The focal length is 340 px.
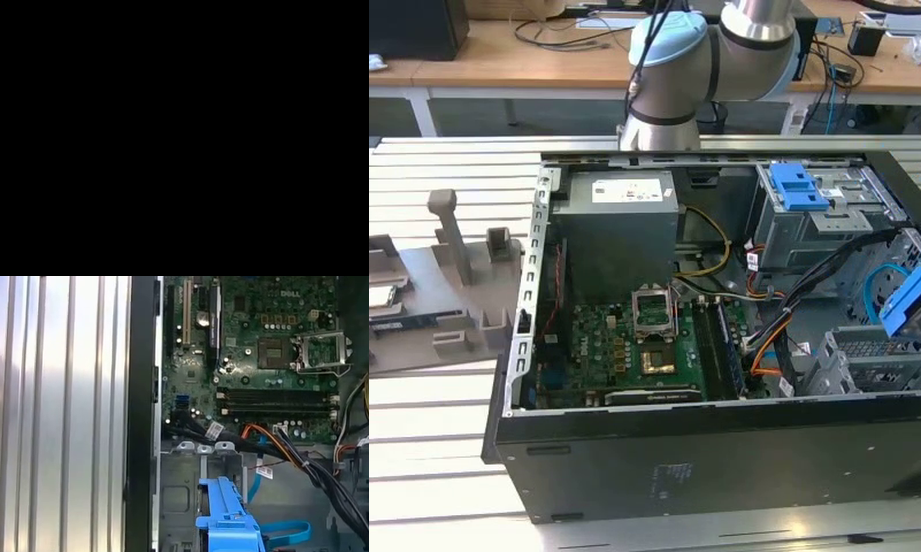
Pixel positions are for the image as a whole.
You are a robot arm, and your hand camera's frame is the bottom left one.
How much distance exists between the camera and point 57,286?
48.7 cm

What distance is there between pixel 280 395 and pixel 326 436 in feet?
0.276

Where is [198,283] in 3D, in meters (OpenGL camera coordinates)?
(0.020, 0.174, -0.463)

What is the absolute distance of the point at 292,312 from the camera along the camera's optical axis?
1.506ft

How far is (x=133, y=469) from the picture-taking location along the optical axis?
273 millimetres

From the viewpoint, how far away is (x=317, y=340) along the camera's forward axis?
45.3cm

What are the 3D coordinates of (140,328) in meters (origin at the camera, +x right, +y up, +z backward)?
(-0.036, 0.071, -0.290)

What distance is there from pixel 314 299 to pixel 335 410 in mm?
156

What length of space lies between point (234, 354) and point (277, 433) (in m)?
0.121

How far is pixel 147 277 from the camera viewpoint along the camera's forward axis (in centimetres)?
29.8

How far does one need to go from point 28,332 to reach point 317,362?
1.286 ft

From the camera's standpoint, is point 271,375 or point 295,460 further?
point 271,375

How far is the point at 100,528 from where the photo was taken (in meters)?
0.434

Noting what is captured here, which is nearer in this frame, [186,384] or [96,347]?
[186,384]

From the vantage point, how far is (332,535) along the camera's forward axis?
42.9 centimetres

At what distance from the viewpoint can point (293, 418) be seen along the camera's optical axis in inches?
17.05

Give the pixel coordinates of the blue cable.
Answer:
(295,536)

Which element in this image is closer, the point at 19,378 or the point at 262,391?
the point at 262,391
